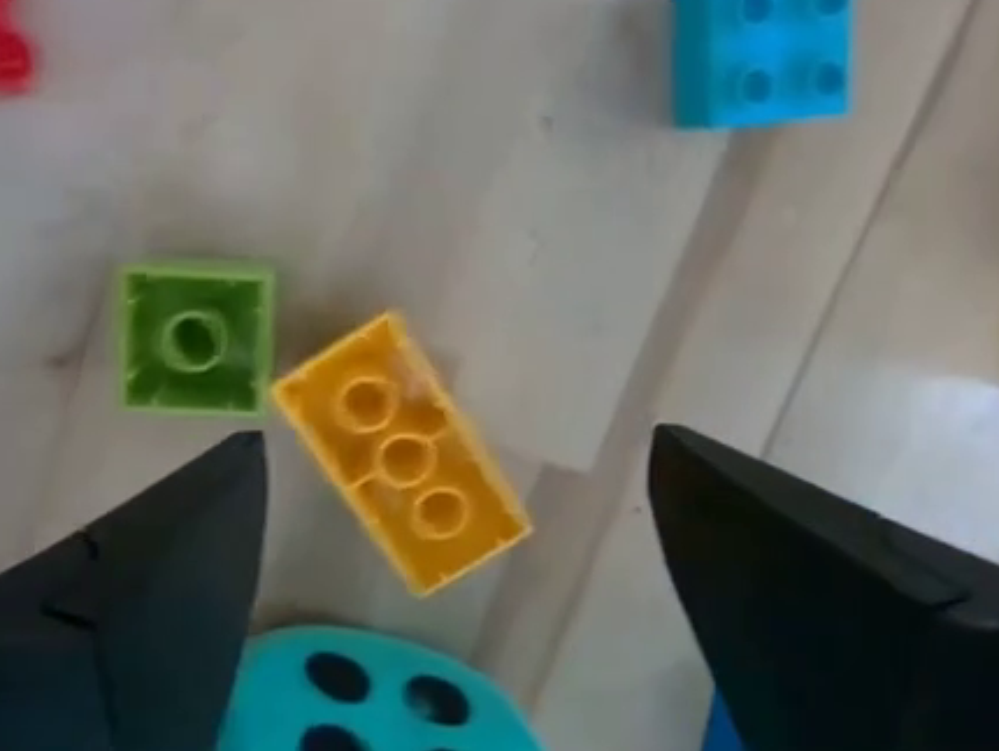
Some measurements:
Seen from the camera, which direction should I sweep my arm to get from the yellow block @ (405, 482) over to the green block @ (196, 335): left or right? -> left
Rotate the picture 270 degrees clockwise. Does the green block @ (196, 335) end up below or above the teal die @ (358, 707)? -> below
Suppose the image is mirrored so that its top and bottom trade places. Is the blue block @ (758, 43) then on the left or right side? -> right
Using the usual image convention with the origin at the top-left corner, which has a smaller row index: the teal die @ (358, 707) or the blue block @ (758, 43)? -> the blue block
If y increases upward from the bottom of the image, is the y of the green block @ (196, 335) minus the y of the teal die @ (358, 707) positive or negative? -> positive
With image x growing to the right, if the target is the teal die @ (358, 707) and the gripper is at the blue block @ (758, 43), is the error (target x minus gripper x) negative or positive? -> negative
